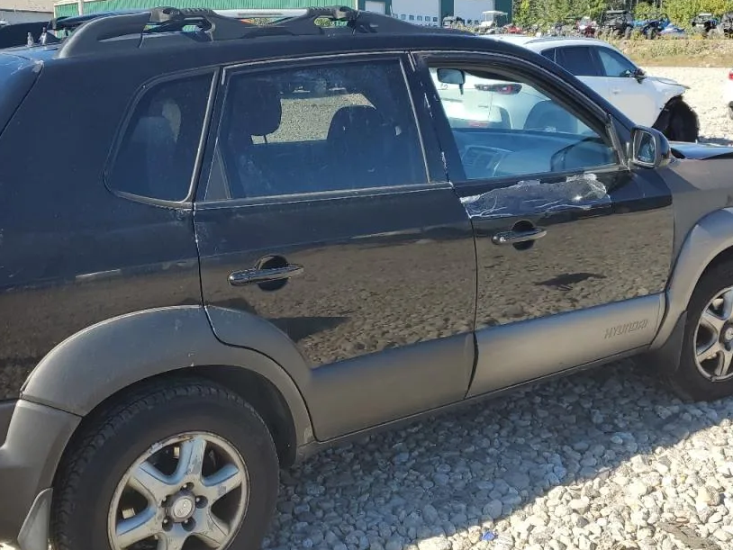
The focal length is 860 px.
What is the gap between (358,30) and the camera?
3.36 meters

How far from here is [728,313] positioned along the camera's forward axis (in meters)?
4.36

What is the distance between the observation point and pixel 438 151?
10.9 feet

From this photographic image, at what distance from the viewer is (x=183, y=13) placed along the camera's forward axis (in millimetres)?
2984

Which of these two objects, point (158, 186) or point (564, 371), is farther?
point (564, 371)

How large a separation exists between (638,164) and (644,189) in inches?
4.8

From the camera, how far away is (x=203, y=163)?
109 inches

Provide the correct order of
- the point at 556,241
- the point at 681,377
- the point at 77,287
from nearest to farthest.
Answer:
the point at 77,287 < the point at 556,241 < the point at 681,377

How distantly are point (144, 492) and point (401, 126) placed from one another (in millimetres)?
1615

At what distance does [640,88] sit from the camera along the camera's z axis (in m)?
11.7

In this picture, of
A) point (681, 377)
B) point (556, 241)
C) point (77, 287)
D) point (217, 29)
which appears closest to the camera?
point (77, 287)

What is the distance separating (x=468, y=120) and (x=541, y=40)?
780 cm

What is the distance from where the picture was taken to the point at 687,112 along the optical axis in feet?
40.9

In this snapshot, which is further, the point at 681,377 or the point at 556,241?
the point at 681,377

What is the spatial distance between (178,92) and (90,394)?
1.00 m

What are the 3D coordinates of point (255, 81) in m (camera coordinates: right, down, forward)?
(-0.38, -0.66, 2.95)

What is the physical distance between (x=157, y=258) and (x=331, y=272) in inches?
24.5

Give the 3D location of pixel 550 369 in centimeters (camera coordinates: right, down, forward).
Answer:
(79, 41, 375)

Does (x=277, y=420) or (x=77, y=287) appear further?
(x=277, y=420)

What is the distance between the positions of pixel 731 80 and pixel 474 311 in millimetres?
14874

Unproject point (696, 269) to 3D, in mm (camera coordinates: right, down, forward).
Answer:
(1534, -25, 4098)

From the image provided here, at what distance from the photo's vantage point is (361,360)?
10.2 feet

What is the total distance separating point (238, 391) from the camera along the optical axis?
2938 mm
